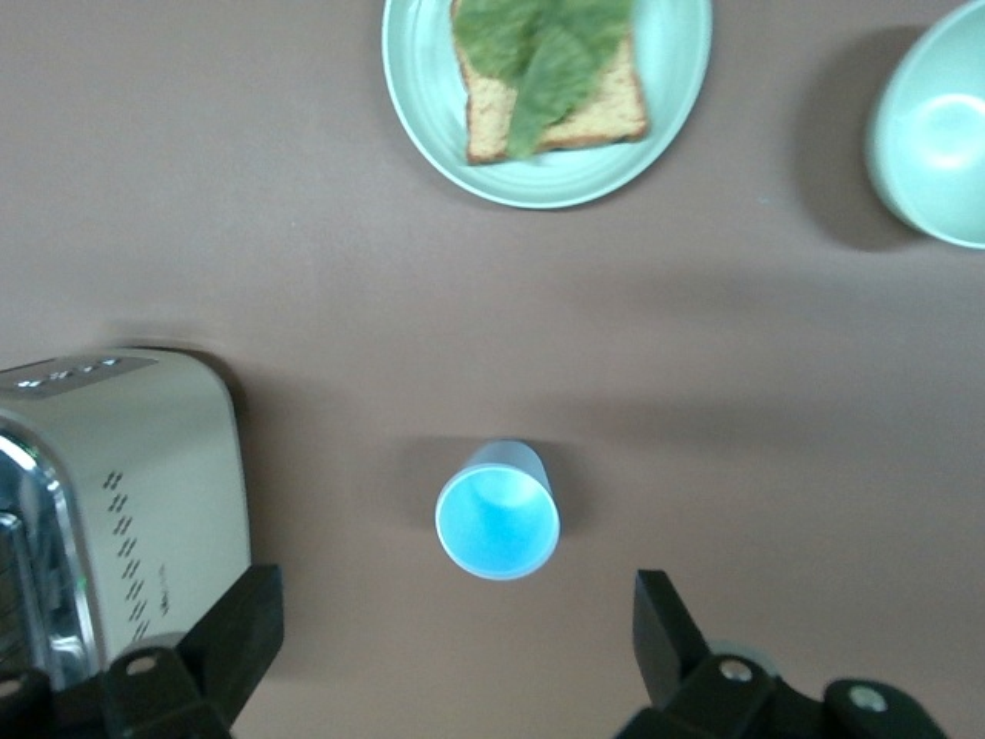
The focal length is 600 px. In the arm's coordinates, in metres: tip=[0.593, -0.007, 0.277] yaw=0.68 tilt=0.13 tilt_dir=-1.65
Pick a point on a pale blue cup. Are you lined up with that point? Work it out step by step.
Pale blue cup: at (497, 522)
Going straight down, the gripper lands at: (517, 391)
Error right in the image ≈ -0.015 m
Error up in the image ≈ -0.095 m
Image right, in the arm's axes = (cos(yaw), sin(yaw)) = (cos(0.68), sin(0.68)) = (0.778, 0.629)
Image up, in the arm's axes = (-sin(yaw), cos(yaw)) = (-0.629, 0.778)
Move = error right × image right + error up × image up = -0.015 × (0.778, 0.629) + (-0.095) × (-0.629, 0.778) = (0.048, -0.083) m
Target = tip + move = (0.593, -0.007) + (0.048, -0.083) = (0.641, -0.090) m
Length of the move = √(0.048² + (-0.083)²) = 0.096 m
Lined up (within 0.02 m)? 0.096 ≥ 0.02, so no
